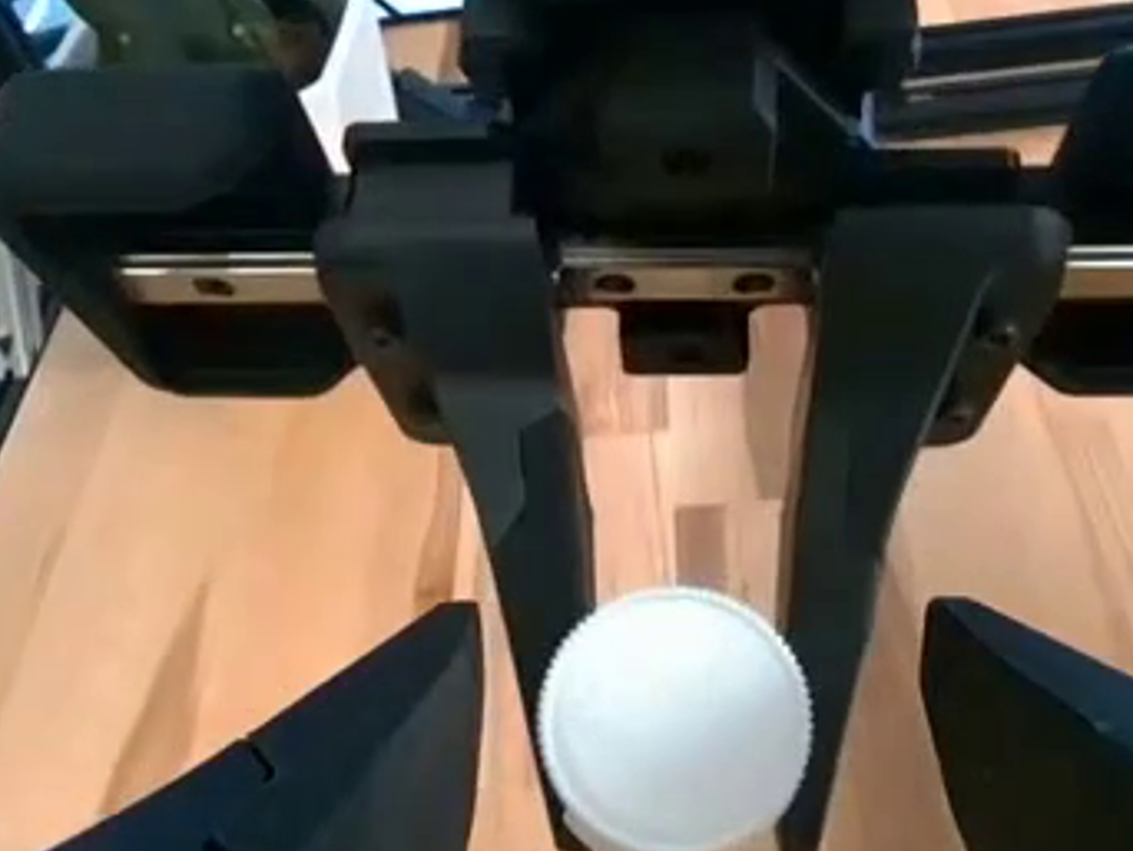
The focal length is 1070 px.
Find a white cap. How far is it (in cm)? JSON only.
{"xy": [674, 703], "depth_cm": 10.5}
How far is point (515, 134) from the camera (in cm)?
13.9
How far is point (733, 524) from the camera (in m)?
0.425
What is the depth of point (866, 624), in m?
0.138
